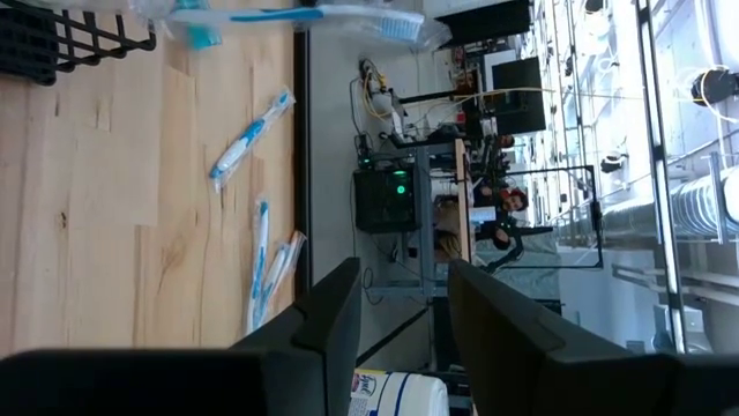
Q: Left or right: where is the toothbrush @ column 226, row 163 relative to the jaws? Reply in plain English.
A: The lateral correction needed for the toothbrush @ column 226, row 163 is to the left.
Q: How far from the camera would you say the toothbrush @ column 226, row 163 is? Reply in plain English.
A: The toothbrush @ column 226, row 163 appears at a camera distance of 40.4 centimetres.
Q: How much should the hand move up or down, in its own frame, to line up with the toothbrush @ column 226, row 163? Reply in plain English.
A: The TCP, moving up or down in gripper coordinates to center on the toothbrush @ column 226, row 163, needs to go 4.0 centimetres down.
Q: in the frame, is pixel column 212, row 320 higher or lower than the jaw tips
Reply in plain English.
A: In the frame, pixel column 212, row 320 appears lower than the jaw tips.
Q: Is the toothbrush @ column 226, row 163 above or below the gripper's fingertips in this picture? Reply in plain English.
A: The toothbrush @ column 226, row 163 appears above the gripper's fingertips in the picture.
